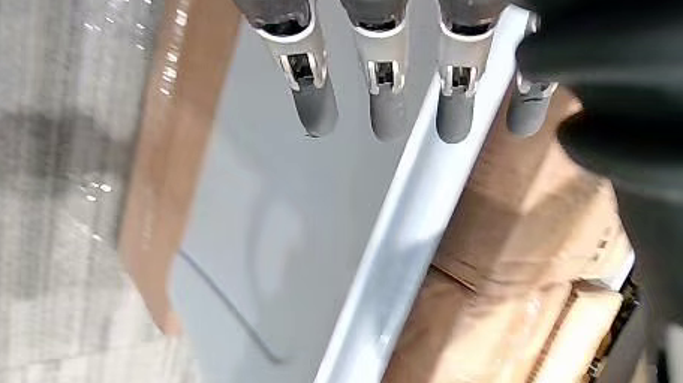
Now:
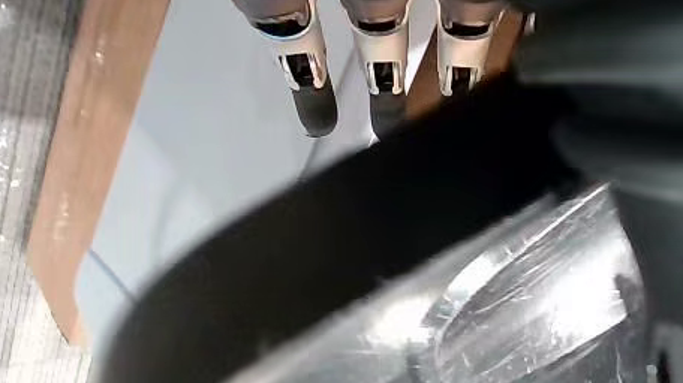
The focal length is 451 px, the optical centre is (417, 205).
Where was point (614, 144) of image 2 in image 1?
on the gripper
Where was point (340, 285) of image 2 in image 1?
moved
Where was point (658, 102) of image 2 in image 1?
on the gripper
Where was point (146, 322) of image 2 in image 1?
moved
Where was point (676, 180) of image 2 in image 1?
on the gripper
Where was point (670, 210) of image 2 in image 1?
on the gripper
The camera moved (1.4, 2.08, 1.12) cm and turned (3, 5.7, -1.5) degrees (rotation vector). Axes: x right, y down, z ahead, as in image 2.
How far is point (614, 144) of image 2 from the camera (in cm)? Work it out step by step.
Same point in image 1: it moves with the camera, so can't triangulate
Depth: about 5.6 cm
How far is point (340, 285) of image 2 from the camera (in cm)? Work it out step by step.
Same point in image 1: it moved, so can't triangulate
Depth: about 8.6 cm
